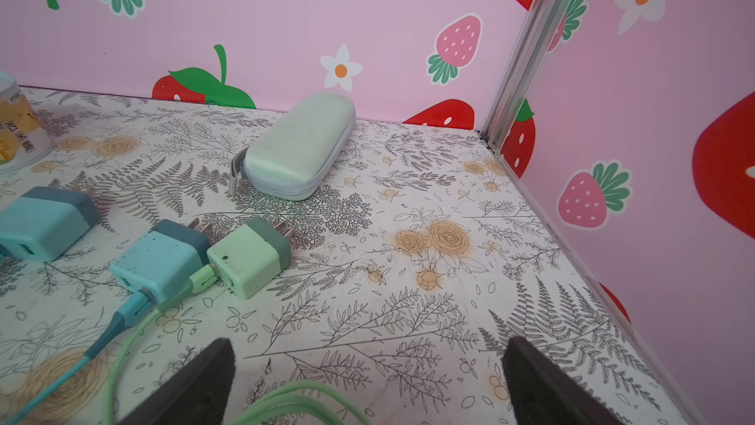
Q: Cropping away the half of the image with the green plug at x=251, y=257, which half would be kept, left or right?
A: right
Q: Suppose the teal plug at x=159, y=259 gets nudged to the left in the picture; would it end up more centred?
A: no
